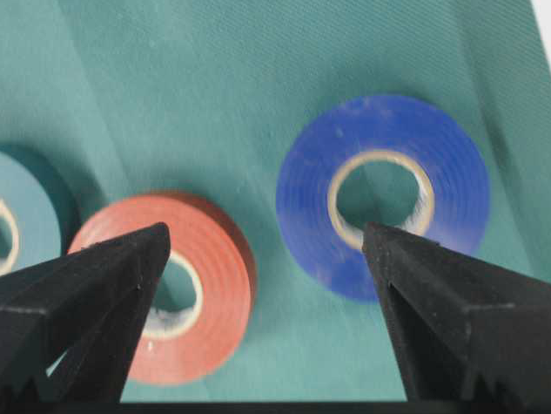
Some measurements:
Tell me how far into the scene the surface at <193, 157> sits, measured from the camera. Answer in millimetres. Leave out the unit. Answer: 220
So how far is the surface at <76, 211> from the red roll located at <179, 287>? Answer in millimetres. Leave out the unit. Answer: 52
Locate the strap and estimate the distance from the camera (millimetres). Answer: No strap visible.
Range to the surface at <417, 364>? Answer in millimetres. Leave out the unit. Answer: 118
